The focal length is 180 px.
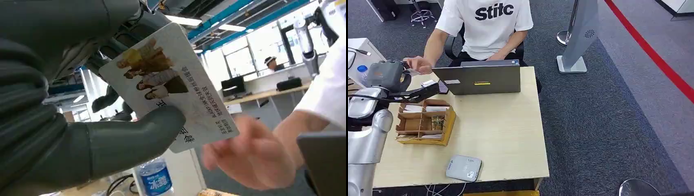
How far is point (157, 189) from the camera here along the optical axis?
366mm

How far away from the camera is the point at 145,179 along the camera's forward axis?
365 mm
